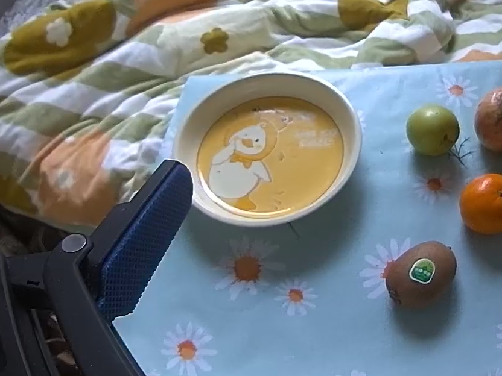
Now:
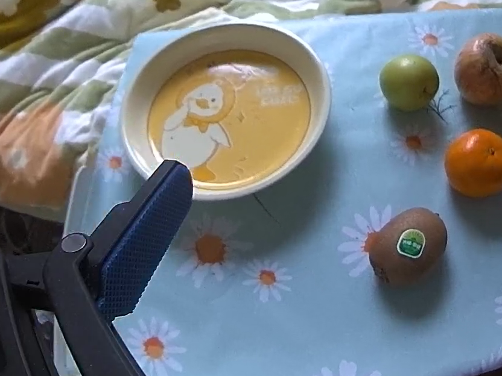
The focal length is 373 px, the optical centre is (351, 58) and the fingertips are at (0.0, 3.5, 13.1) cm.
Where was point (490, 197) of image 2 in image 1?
[499, 234]
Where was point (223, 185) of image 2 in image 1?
[262, 214]
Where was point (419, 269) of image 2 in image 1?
[428, 293]
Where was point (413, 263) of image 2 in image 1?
[423, 288]
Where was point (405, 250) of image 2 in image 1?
[417, 276]
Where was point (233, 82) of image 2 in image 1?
[276, 125]
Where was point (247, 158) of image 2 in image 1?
[284, 192]
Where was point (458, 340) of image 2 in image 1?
[460, 359]
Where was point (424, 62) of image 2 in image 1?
[446, 113]
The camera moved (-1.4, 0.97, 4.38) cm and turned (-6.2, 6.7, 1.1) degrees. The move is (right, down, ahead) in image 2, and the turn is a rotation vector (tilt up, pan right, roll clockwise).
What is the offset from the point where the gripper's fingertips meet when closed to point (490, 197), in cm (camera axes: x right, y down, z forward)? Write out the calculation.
Match in image 1: (499, 234)
Lens distortion: too large to triangulate
Depth: about 29.2 cm
Right of the camera: about 12.1 cm
Down from the camera: about 12.1 cm
From the fingertips = (right, down, depth) - fingertips = (12.1, 12.1, 29.2) - (0.0, 3.5, 13.1) = (12.1, 8.6, 16.1) cm
Is that point where the fingertips would close? no
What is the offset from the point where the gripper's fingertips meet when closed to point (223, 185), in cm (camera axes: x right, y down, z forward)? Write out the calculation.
Match in image 1: (262, 214)
Lens distortion: too large to triangulate
Depth: about 28.5 cm
Right of the camera: about -10.6 cm
Down from the camera: about 10.6 cm
From the fingertips = (right, down, depth) - fingertips = (-10.6, 10.6, 28.5) - (0.0, 3.5, 13.1) = (-10.6, 7.1, 15.4) cm
Is that point where the fingertips would close? no
